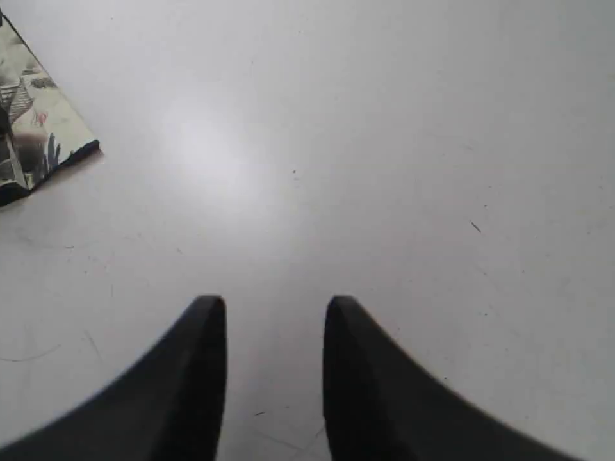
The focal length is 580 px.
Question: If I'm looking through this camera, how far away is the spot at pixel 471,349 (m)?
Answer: The spot at pixel 471,349 lies at roughly 0.327 m from the camera.

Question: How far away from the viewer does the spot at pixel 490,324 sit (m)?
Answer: From where the picture was taken, the spot at pixel 490,324 is about 0.331 m away.

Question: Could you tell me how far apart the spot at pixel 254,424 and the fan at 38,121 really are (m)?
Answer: The real-world distance between the spot at pixel 254,424 and the fan at 38,121 is approximately 0.297 m.

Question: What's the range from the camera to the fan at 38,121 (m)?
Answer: In camera coordinates, the fan at 38,121 has a depth of 0.452 m.

